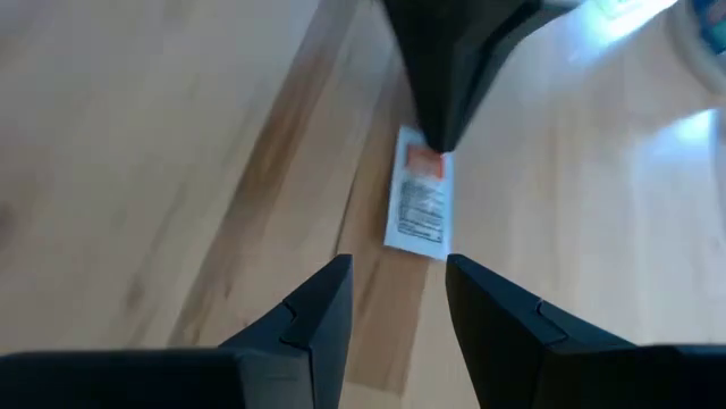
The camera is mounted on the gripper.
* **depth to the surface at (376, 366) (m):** 0.144
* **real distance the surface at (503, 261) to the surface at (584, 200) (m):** 0.078
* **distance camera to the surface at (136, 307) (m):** 0.121
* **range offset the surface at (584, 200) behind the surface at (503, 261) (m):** 0.036
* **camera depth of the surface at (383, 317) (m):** 0.151
